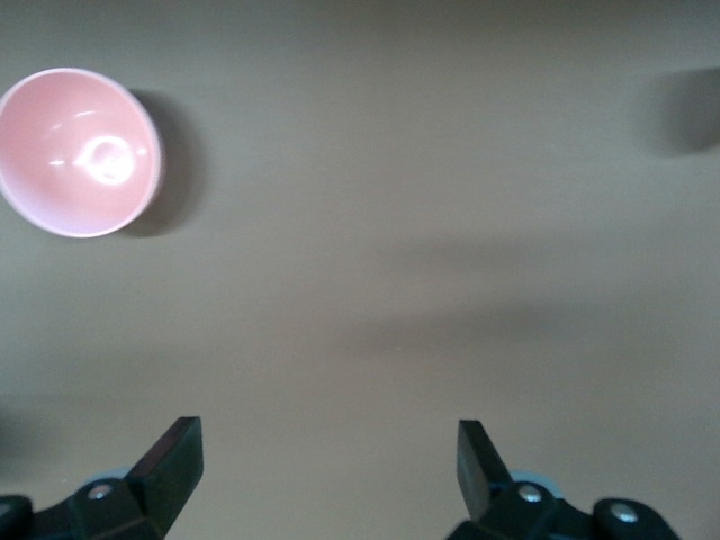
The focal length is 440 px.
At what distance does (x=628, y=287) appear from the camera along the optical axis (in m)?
0.454

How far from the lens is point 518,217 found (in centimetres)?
43.5

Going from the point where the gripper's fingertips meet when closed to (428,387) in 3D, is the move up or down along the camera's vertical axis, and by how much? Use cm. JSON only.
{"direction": "down", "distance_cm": 6.4}

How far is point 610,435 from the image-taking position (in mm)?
485

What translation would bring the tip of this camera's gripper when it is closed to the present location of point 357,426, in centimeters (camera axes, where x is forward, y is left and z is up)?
(30.6, -0.5, -10.8)

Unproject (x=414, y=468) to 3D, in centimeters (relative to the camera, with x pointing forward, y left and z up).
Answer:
(48.2, -5.7, -21.9)

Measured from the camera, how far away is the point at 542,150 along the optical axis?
0.424 m

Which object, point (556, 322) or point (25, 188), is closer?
point (25, 188)

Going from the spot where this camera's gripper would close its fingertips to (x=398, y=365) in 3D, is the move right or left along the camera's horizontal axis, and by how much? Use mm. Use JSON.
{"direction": "right", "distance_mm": 49}

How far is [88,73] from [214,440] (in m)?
0.367

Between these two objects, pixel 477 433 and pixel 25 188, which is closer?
pixel 477 433

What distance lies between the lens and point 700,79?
1.372ft

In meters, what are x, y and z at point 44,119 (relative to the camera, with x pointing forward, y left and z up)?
(0.372, 0.275, 0.131)

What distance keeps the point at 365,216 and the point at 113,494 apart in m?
0.348

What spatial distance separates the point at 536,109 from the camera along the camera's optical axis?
16.43 inches

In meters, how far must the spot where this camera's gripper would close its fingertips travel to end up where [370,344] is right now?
0.290

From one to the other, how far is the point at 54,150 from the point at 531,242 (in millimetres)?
458

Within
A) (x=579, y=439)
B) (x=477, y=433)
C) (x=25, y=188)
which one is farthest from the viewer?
(x=579, y=439)

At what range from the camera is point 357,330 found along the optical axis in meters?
0.450

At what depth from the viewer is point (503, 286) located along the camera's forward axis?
44.8 cm

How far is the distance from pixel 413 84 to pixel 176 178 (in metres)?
0.243

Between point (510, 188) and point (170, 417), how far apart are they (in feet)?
1.393

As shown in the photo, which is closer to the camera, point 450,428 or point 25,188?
point 25,188

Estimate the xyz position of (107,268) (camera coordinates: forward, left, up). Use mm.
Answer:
(429, 253, 3)

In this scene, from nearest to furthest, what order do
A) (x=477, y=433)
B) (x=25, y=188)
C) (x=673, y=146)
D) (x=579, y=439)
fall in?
(x=477, y=433), (x=25, y=188), (x=673, y=146), (x=579, y=439)

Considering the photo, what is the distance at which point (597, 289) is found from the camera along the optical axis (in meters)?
0.453

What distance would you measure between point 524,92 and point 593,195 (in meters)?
0.123
